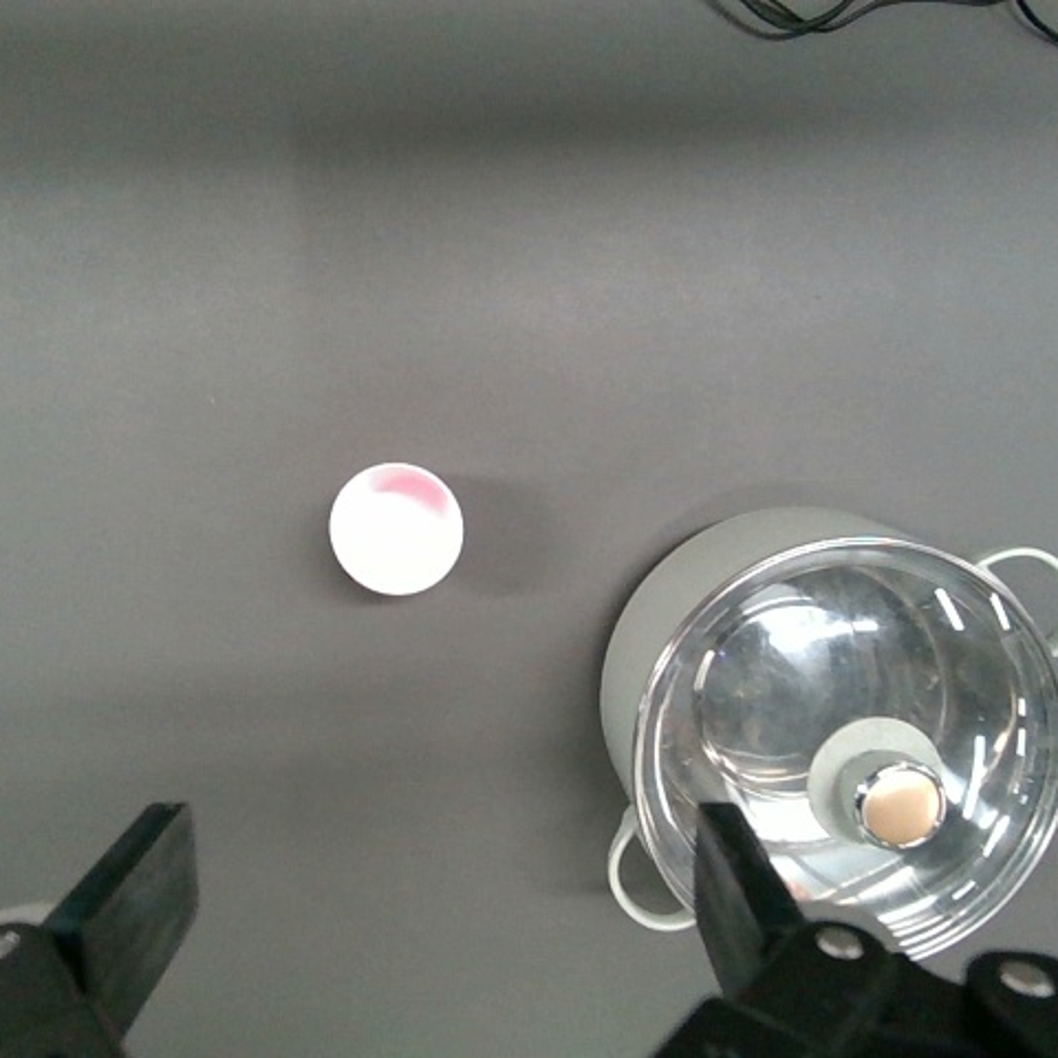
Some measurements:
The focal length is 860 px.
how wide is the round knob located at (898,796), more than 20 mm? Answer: yes
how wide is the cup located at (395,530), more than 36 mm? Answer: yes
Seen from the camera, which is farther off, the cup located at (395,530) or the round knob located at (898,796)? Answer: the cup
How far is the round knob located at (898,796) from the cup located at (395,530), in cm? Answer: 31.3 cm
